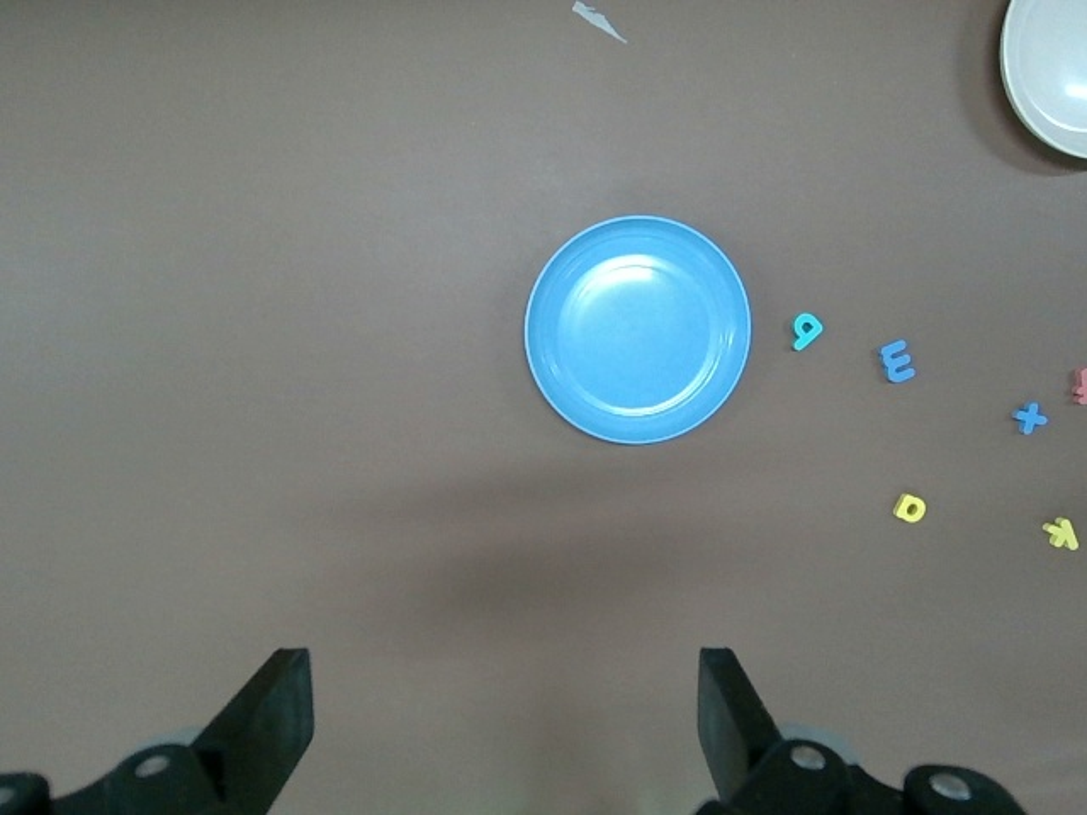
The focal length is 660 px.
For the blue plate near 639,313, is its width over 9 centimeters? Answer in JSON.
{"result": true}

